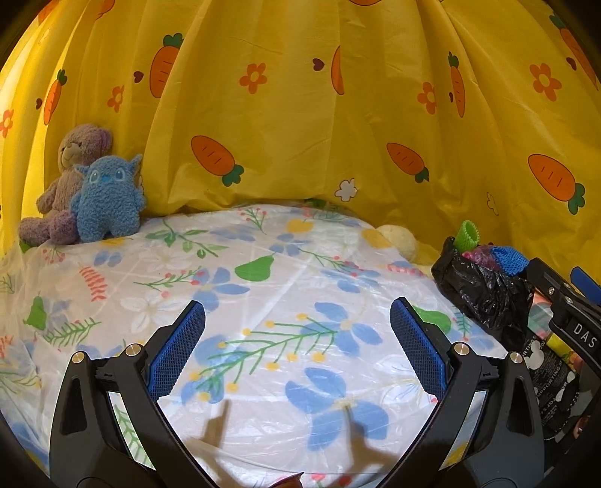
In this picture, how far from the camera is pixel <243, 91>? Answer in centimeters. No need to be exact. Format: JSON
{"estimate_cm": 47}

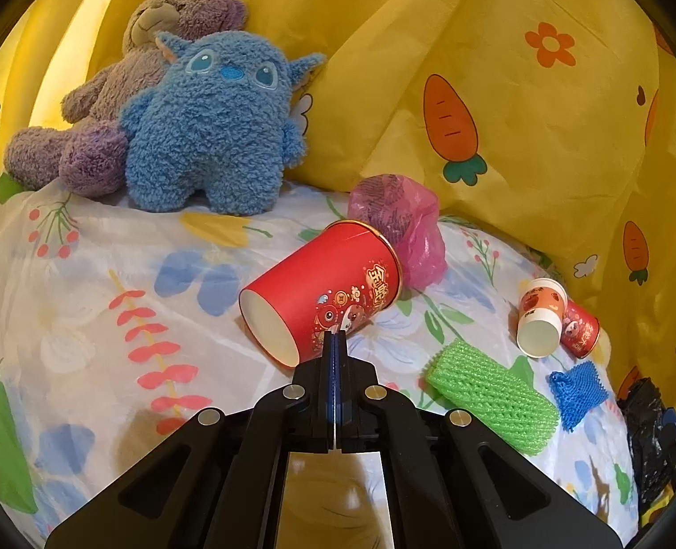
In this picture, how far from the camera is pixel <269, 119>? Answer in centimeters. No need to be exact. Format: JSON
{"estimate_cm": 22}

